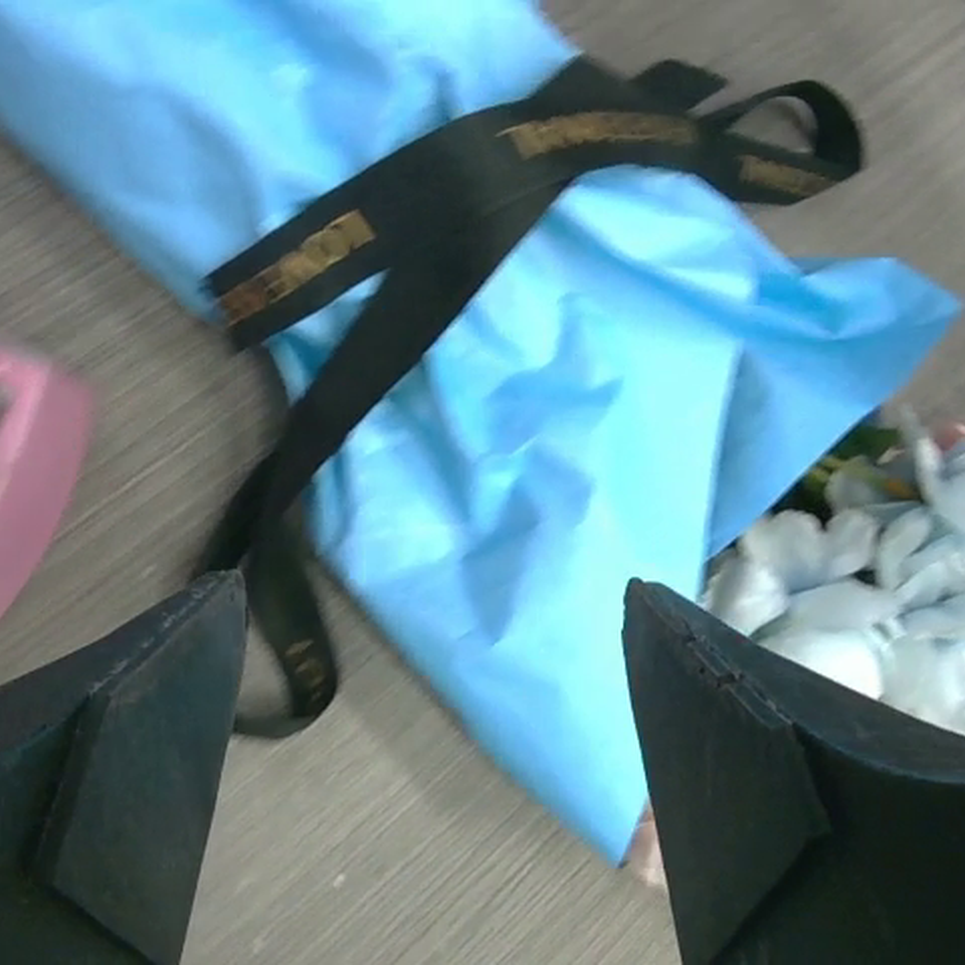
### The blue paper wrap @ column 656, row 366: left or right of the hand? Format: JSON
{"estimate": "right"}

### Along the direction of approach, how far does the blue paper wrap @ column 656, row 366 lie ahead of the tips in mm? Format: JSON
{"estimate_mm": 109}

